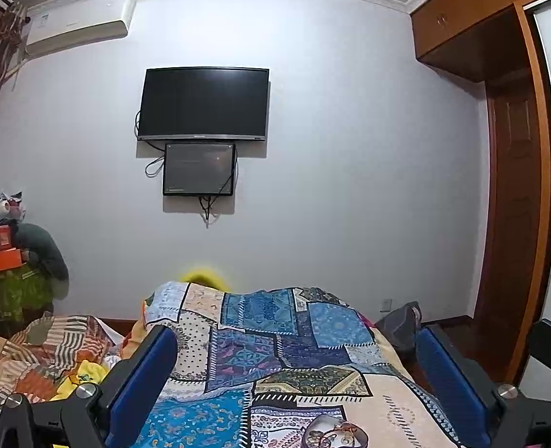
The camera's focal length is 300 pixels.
Depth to point (194,311), please. (in meters)
Answer: around 0.89 m
As seen in the photo, which lies farther from the camera: point (105,308) or point (457,296)?
Answer: point (457,296)
How far back from the lens is point (350,252) (meters)?
Answer: around 1.81 m
Quick one: point (112,239) nearer the lens than point (398,197)? Return a boolean.
Answer: true
At what distance from the camera does point (324,73) appear (meters)?
Answer: around 1.69 m
